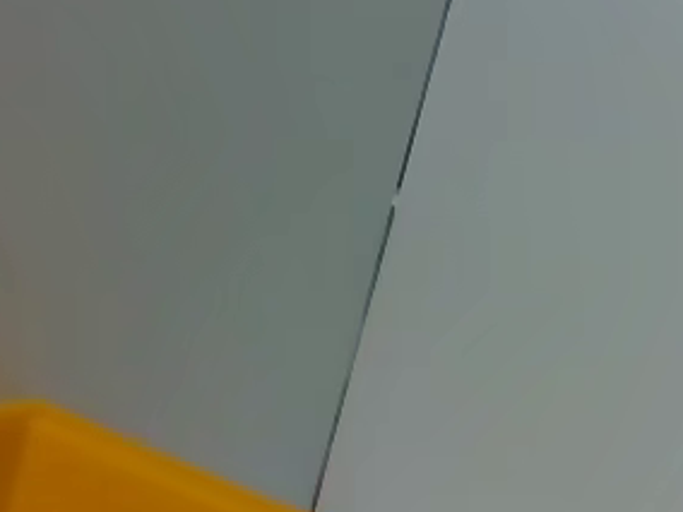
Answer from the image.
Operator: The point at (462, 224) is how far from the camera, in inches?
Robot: roughly 32.4 in
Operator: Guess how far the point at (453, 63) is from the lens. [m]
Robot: roughly 0.823 m
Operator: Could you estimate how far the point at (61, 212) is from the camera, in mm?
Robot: roughly 578 mm
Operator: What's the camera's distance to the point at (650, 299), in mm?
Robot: roughly 781 mm
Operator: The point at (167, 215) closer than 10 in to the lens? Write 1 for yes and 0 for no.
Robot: 0
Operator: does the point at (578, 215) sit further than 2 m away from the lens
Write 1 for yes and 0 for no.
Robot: 0
